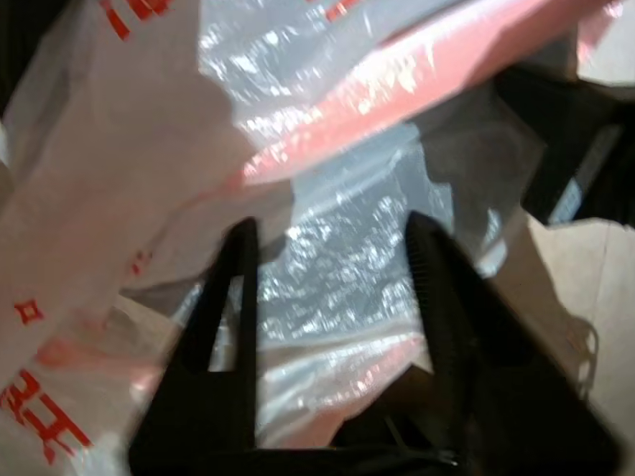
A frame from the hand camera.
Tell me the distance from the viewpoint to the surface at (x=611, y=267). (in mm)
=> about 701 mm
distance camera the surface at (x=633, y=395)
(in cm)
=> about 83.1 cm
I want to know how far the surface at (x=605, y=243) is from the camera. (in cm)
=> about 68.0 cm
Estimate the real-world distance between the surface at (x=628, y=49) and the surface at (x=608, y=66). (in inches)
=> about 1.1 in
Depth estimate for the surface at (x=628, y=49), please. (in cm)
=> about 56.4 cm
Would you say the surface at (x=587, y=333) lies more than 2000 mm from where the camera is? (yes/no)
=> no
